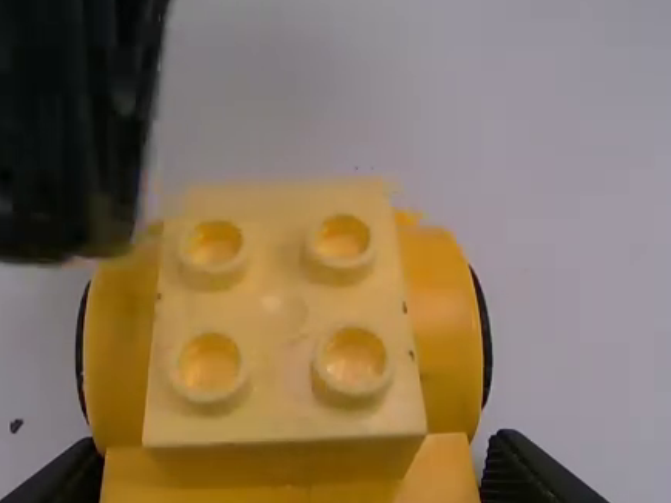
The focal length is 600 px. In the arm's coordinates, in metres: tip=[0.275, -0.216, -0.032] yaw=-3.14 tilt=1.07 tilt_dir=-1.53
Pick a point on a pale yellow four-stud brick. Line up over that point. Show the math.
Pale yellow four-stud brick: pixel (284, 326)
Going straight down, the gripper lands at: (300, 468)
Gap right in the picture ≈ 0.000 m
Gap up in the picture ≈ 0.008 m
Picture right, in the arm's axes = (cos(yaw), sin(yaw)) = (cos(-3.14), sin(-3.14)) = (-1.000, -0.002)
Picture up, in the arm's axes = (-sin(yaw), cos(yaw)) = (0.002, -1.000)
Move = gap right × picture right + gap up × picture up = 0.000 × (-1.000, -0.002) + 0.008 × (0.002, -1.000) = (0.000, -0.008) m
New position = tip + move = (0.275, -0.216) + (0.000, -0.008) = (0.275, -0.224) m
Distance to move = √(0.000² + (-0.008)²) = 0.008 m
Lined up to begin with (within 0.02 m)? 0.008 < 0.02, so yes
